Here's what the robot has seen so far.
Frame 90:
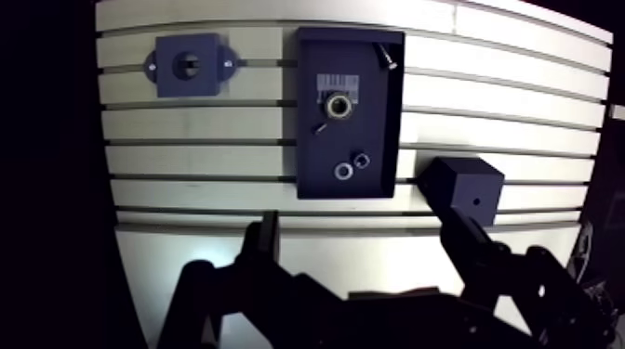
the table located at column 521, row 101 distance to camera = 0.437 meters
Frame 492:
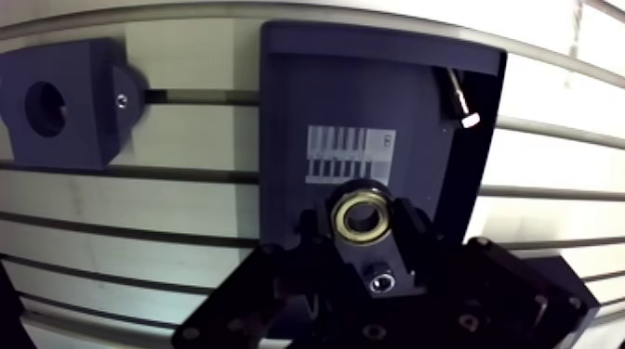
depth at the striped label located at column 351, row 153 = 0.203 meters
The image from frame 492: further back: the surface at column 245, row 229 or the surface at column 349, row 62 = the surface at column 245, row 229
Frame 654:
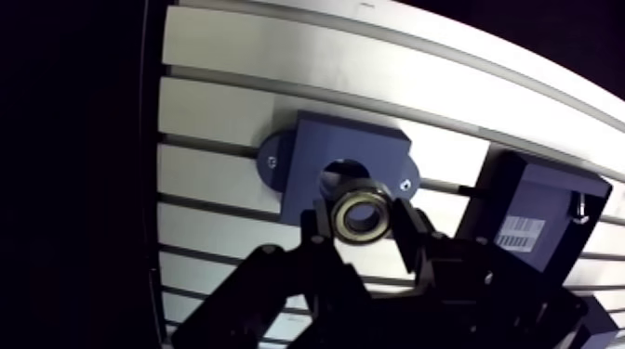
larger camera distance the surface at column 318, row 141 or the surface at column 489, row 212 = the surface at column 489, row 212
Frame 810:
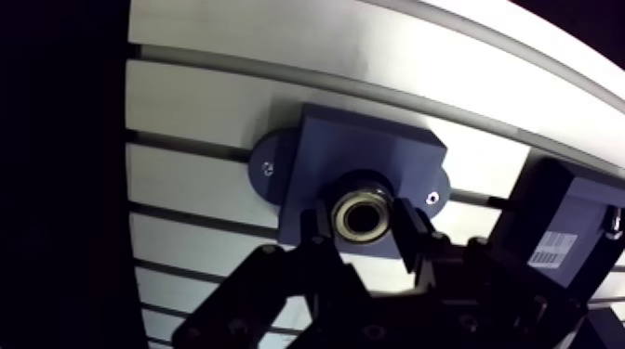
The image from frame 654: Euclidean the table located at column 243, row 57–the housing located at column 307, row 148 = 0.074 meters
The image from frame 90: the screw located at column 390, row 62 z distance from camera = 0.399 meters
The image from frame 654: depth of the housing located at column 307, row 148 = 0.224 meters
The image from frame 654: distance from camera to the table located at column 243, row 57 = 0.223 meters
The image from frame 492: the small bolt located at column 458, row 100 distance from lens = 0.178 meters
